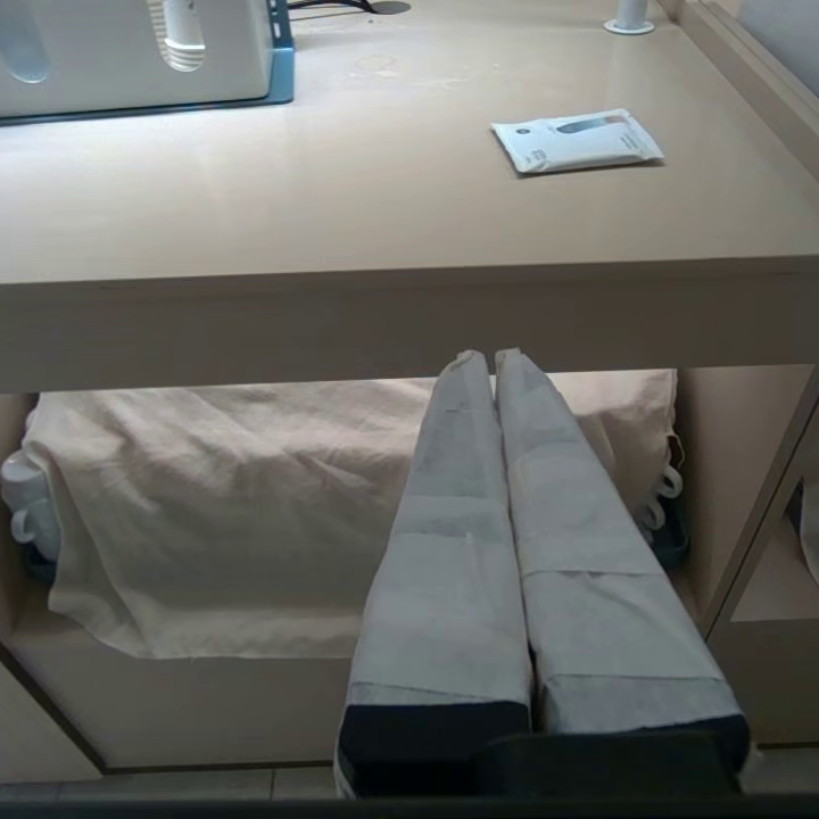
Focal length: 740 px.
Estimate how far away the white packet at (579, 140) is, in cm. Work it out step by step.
Real size ≈ 12.3 cm
Edges: (505, 149), (648, 133)
Apparent size = √((648 − 505)² + (149 − 133)²) = 144 px
Depth = focal length × real size / apparent size = 740 × 12.3 / 144 = 63.2 cm
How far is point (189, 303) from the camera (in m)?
0.514
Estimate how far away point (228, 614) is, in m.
0.877
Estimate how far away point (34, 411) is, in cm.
89.2
